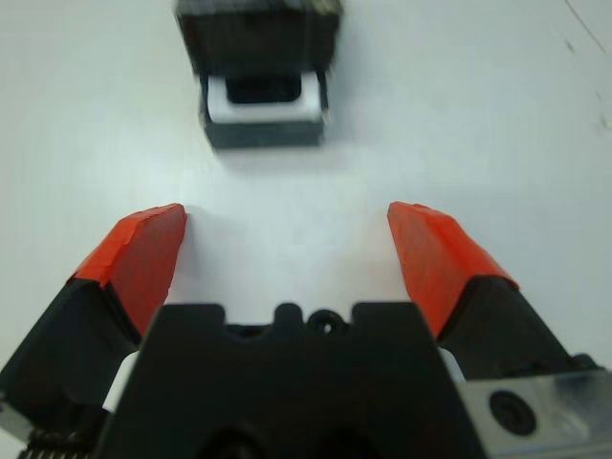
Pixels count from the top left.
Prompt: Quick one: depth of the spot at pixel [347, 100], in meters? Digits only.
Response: 0.138

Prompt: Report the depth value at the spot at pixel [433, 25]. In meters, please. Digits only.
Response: 0.149

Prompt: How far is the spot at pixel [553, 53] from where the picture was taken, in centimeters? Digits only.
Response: 14.5

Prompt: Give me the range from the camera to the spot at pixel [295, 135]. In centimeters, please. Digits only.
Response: 12.4

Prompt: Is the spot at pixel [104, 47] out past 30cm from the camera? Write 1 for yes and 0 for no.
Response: 0

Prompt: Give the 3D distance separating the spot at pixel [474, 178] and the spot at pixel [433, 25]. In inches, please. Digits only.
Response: 3.5

